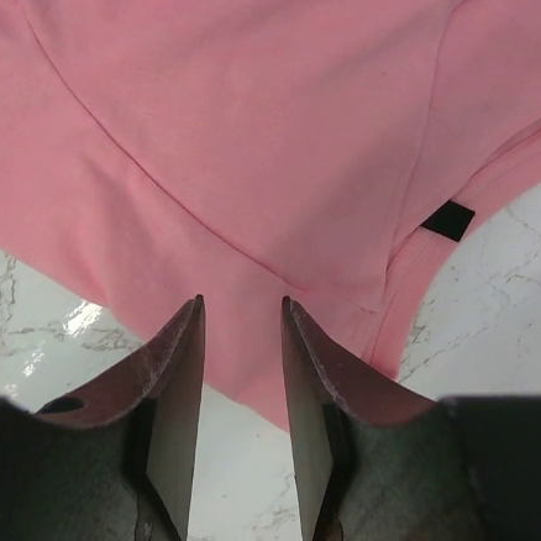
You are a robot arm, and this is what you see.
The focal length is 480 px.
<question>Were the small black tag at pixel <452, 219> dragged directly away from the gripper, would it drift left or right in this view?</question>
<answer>right</answer>
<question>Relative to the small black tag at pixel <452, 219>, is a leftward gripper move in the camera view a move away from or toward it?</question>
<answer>away from</answer>
